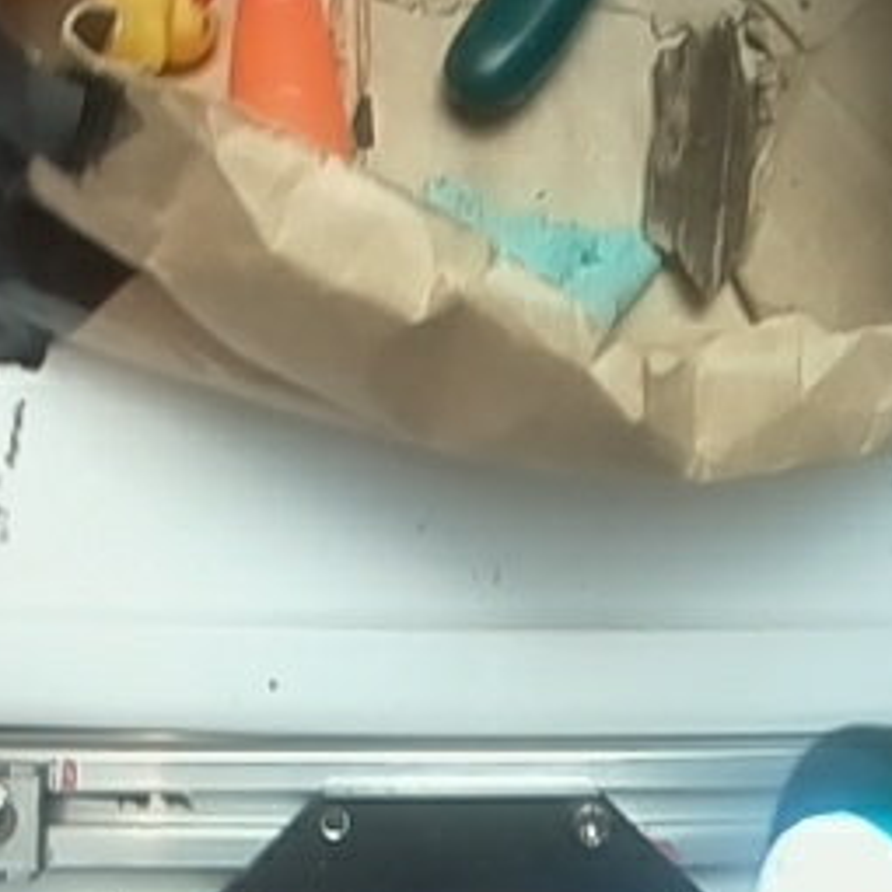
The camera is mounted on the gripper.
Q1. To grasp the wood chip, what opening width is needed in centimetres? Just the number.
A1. 2.8

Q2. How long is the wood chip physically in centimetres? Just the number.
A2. 7.1

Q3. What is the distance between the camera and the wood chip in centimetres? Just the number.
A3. 29.8

